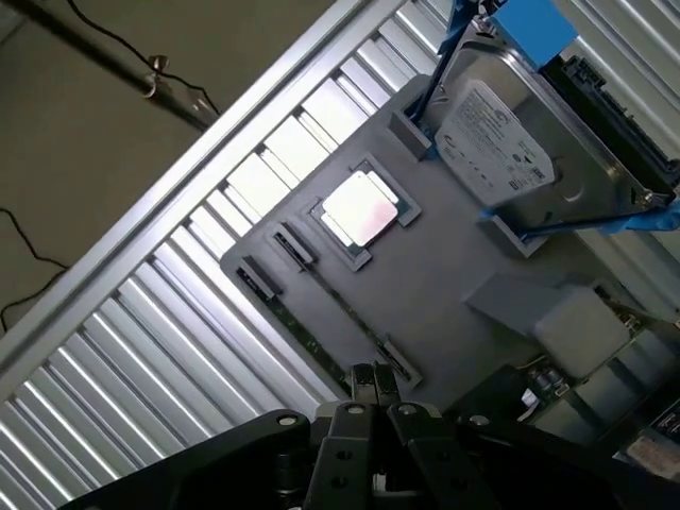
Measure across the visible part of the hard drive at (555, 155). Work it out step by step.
Real span: about 9.7 cm
Edge pixels: (456, 49), (612, 217)
Apparent span = sqrt((612 - 456)^2 + (217 - 49)^2) = 229 px
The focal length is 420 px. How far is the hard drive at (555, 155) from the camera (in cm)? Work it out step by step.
Distance = focal length * real span / apparent span = 420 * 9.7 / 229 = 17.8 cm
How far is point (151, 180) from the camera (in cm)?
114.1
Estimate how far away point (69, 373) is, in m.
0.326
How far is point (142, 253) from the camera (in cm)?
32.0
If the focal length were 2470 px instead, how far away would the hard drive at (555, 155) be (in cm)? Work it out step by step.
Distance = focal length * real span / apparent span = 2470 * 9.7 / 229 = 104.6 cm
